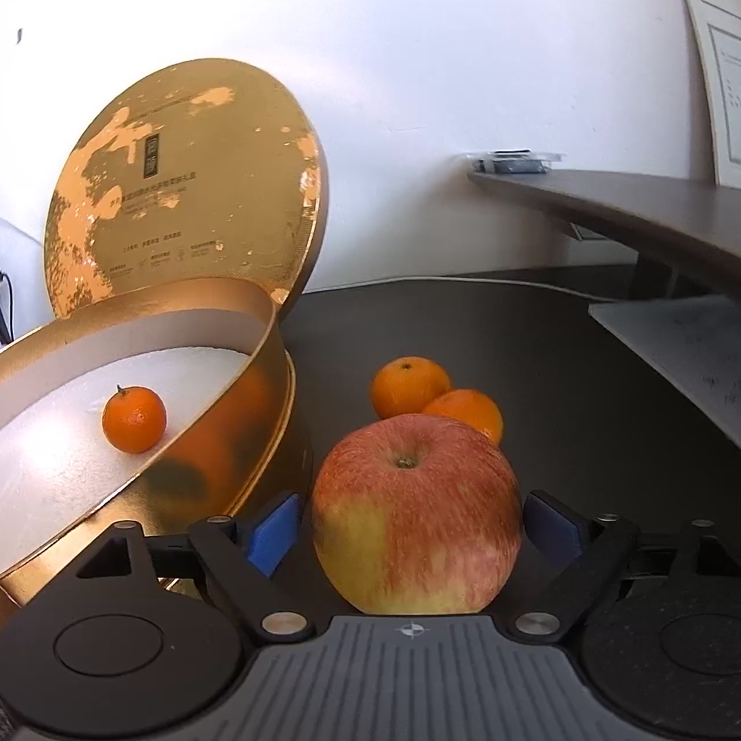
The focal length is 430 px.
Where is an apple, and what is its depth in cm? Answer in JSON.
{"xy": [416, 505], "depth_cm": 11.3}
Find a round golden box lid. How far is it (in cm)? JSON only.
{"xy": [199, 174], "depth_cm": 33.9}
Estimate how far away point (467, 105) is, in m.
0.416
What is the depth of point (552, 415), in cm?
25.9
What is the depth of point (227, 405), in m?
0.152
